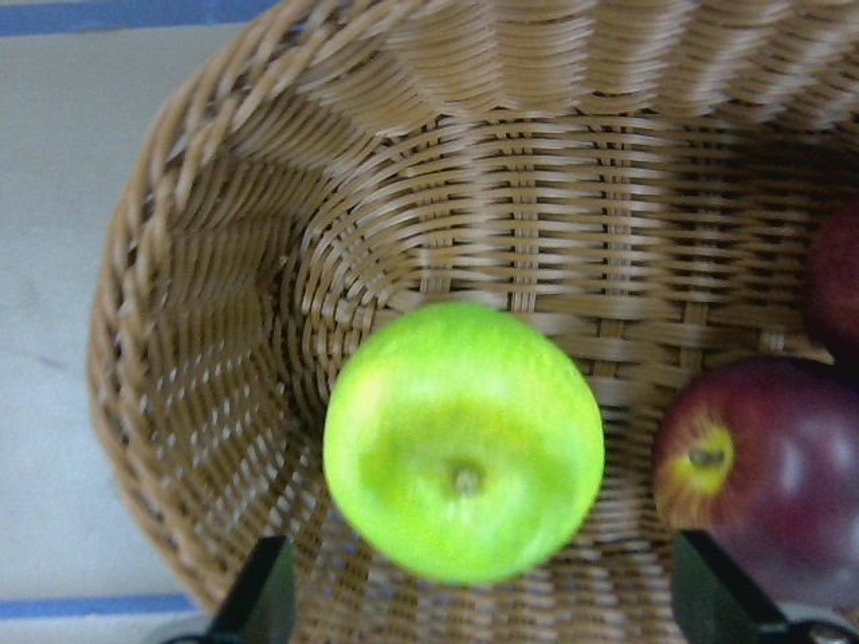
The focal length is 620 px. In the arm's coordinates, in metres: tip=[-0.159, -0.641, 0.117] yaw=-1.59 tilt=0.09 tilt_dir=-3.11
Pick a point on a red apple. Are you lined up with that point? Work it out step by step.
Red apple: pixel (834, 254)
Going straight down, the gripper lands at: (463, 433)
Gap right in the image ≈ 0.117 m
Gap up in the image ≈ 0.070 m
Image right, in the arm's axes = (cos(yaw), sin(yaw)) = (cos(-1.59), sin(-1.59)) = (-0.019, -1.000)
Image up, in the arm's axes = (-sin(yaw), cos(yaw)) = (1.000, -0.019)
Move = gap right · image right + gap up · image up = 0.117 · (-0.019, -1.000) + 0.070 · (1.000, -0.019) = (0.068, -0.118) m
Target = tip + move = (-0.159, -0.641) + (0.068, -0.118) = (-0.091, -0.759) m
Length of the move = √(0.068² + (-0.118)²) = 0.136 m
Lined up (within 0.02 m)? 0.136 ≥ 0.02, so no
